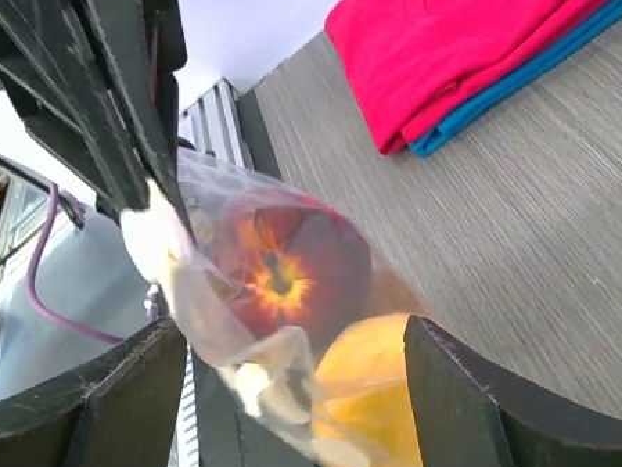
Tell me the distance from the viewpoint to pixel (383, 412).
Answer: Depth: 16.6 cm.
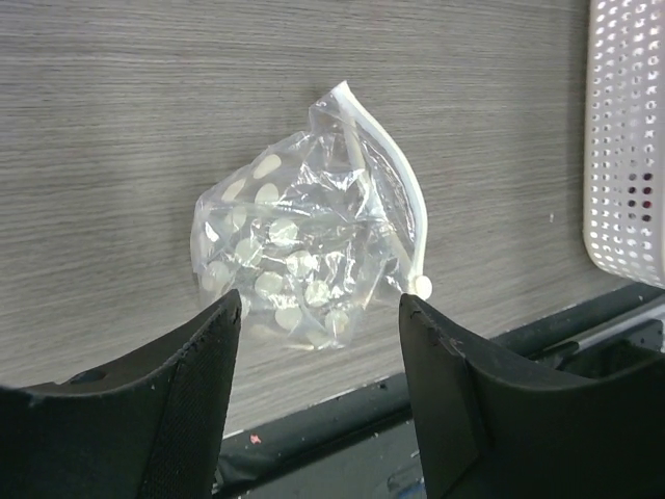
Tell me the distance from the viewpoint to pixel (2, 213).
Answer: Depth: 19.2 cm.
